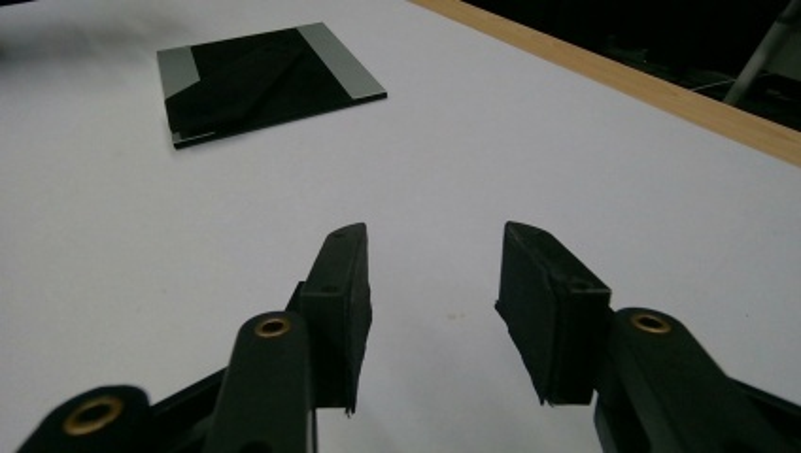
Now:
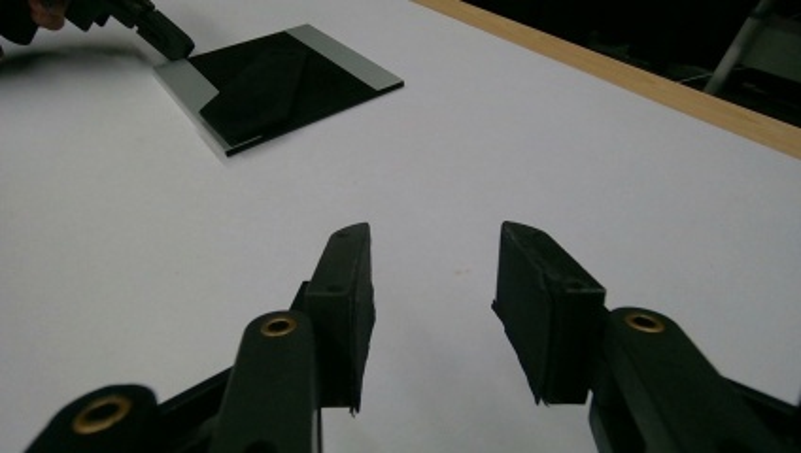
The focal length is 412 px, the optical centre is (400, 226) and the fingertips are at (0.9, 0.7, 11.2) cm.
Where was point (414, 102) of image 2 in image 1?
[400, 109]
